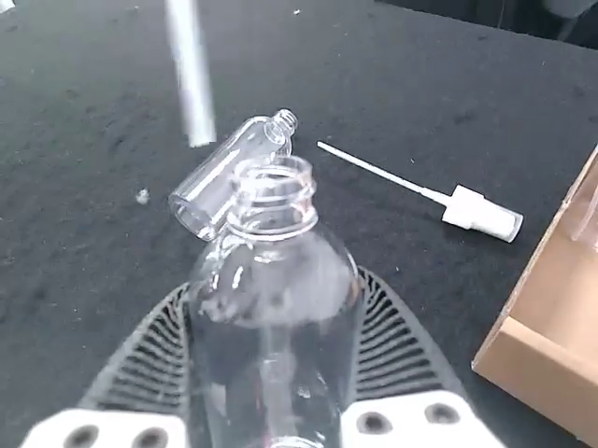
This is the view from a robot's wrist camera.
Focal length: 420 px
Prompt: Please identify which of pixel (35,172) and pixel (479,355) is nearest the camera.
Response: Pixel (479,355).

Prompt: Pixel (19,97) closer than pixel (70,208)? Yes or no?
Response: No.

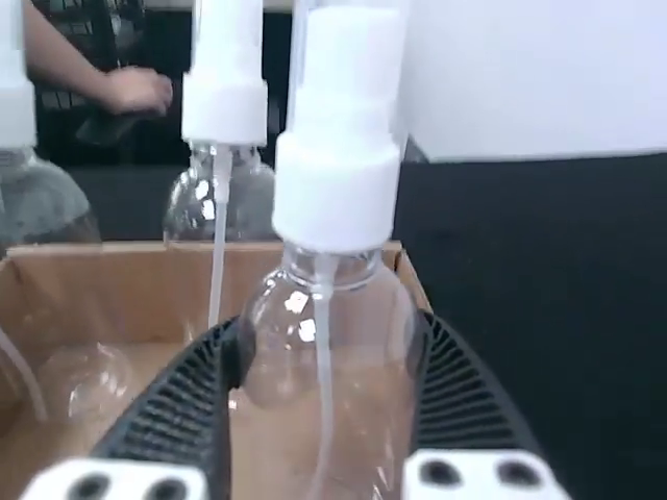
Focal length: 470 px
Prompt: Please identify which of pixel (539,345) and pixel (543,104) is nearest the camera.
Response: Pixel (539,345).

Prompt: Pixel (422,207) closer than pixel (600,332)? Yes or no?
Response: No.

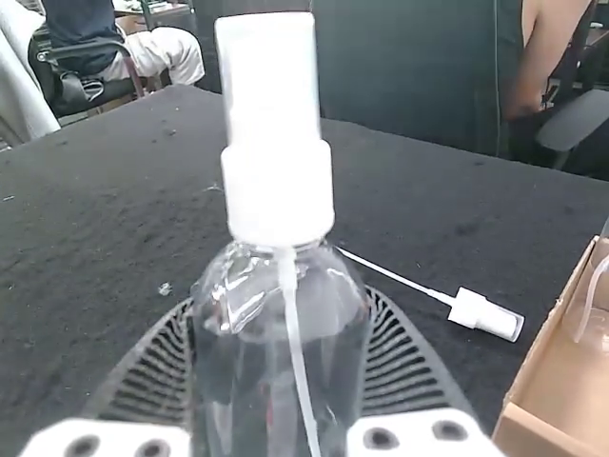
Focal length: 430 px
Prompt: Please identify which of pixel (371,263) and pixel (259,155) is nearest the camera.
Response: Pixel (259,155).

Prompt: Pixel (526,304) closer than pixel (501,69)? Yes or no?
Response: Yes.

